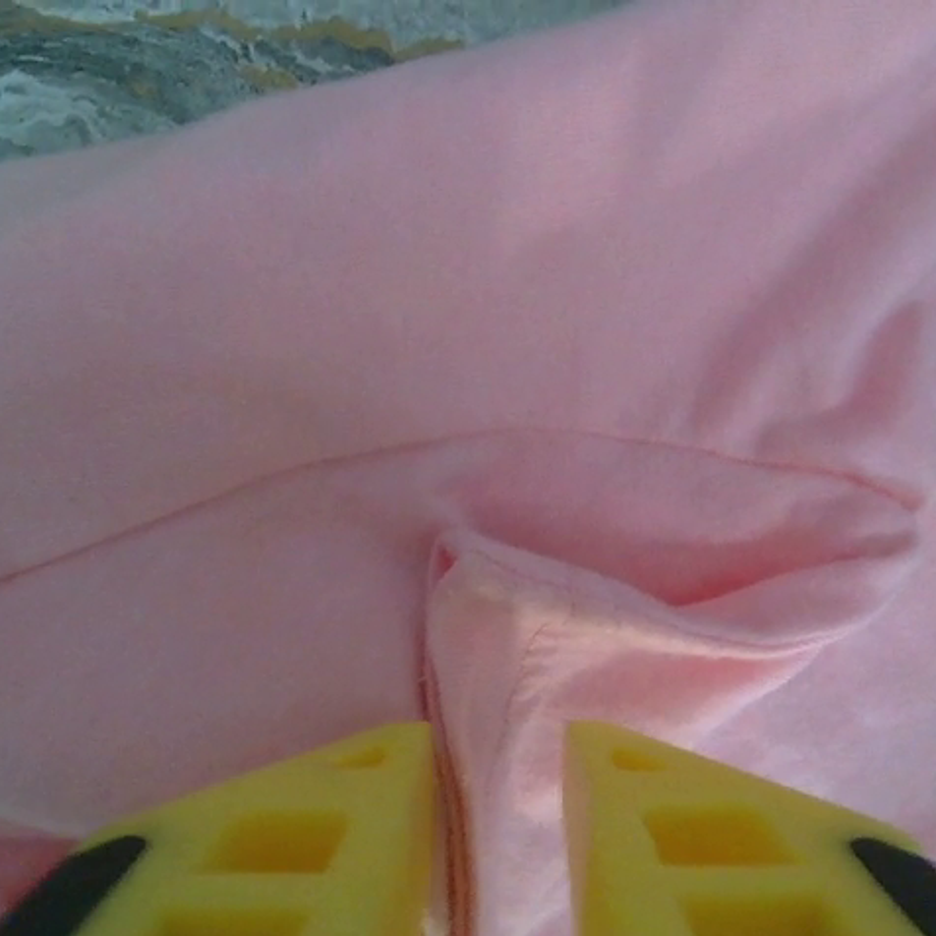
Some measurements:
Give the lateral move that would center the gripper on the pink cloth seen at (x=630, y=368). right by 2.1 centimeters
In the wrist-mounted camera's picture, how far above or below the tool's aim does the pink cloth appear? up by 3.3 centimeters
